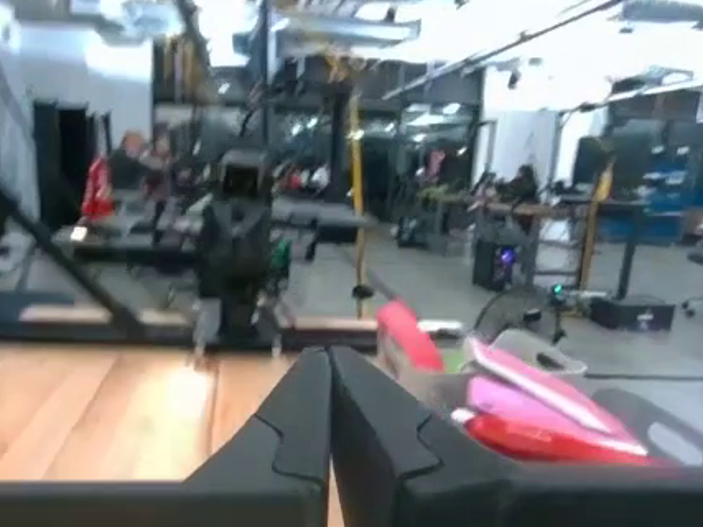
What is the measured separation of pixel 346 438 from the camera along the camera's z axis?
0.285 ft

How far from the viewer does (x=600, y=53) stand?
5.759 meters

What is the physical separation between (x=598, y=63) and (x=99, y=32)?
488.2 centimetres

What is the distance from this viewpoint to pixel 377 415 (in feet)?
0.249

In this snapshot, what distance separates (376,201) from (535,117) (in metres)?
1.864

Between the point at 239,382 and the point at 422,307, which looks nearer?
the point at 239,382

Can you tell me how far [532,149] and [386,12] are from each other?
209.3 cm

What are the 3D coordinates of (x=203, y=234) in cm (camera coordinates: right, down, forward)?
(-16.3, -3.1, 56.9)

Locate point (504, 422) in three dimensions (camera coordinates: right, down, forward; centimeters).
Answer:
(12.4, 13.1, 45.3)

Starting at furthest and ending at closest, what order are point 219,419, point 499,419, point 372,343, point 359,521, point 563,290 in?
point 563,290, point 372,343, point 219,419, point 499,419, point 359,521

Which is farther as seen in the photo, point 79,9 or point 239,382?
point 79,9

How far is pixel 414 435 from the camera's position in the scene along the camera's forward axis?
0.069 m

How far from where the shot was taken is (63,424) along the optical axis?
1.620ft

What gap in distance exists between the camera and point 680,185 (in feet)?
19.387

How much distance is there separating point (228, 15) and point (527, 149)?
3.423m

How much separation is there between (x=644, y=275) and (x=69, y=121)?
19.136ft

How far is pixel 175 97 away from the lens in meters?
4.735

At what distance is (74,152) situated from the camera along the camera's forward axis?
15.783 feet

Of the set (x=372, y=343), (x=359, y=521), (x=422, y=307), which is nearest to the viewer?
(x=359, y=521)

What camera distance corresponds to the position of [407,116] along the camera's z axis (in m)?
6.047

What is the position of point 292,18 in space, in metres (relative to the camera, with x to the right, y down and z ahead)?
(-0.606, -2.441, 5.355)

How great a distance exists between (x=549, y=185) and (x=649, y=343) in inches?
84.85
